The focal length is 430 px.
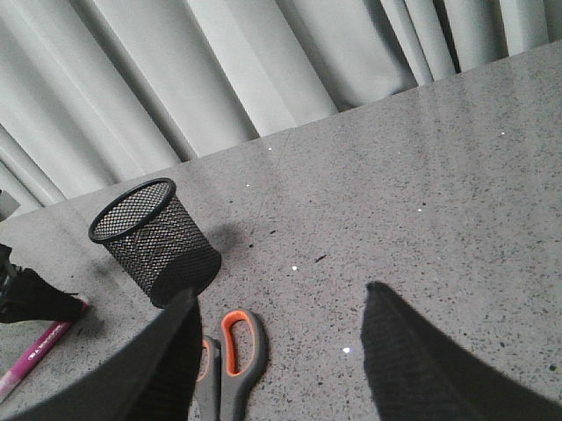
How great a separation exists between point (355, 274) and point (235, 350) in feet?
0.36

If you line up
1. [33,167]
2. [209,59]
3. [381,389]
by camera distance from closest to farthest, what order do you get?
[381,389] → [209,59] → [33,167]

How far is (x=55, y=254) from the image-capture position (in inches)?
25.29

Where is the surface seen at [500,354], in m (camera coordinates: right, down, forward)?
(0.121, 0.086, 0.244)

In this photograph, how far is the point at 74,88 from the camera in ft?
2.28

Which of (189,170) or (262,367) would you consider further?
(189,170)

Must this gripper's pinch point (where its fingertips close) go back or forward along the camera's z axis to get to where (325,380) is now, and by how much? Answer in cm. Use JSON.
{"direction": "forward", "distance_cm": 16.1}

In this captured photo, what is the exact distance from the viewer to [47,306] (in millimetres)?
425

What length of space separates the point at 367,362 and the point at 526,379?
16.7 centimetres

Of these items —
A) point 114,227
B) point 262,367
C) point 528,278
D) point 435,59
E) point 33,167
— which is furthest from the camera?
point 33,167

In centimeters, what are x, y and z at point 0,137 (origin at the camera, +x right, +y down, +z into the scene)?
(-49.9, -11.2, 76.1)

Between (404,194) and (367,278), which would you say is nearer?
(367,278)

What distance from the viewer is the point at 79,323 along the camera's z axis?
0.46 m

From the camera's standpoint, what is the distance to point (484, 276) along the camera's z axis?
290mm

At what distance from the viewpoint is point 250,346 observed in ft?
1.08

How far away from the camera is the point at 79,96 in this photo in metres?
0.70

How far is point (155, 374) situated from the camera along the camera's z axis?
0.247 ft

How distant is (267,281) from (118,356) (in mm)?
307

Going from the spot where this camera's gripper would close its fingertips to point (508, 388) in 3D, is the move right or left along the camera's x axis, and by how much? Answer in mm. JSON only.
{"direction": "right", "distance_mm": 34}

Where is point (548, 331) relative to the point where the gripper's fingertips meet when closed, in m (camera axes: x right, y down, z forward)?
(0.147, 0.041, 0.125)

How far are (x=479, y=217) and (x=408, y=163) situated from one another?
118 mm

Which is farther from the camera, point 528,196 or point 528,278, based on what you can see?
point 528,196

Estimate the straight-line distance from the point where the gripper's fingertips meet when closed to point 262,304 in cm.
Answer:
25.2

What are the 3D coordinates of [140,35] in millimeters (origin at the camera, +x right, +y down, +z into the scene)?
(-198, -229, 599)

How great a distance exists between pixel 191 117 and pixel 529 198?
48.8 centimetres

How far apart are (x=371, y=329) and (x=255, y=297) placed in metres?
0.28

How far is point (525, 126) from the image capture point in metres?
0.40
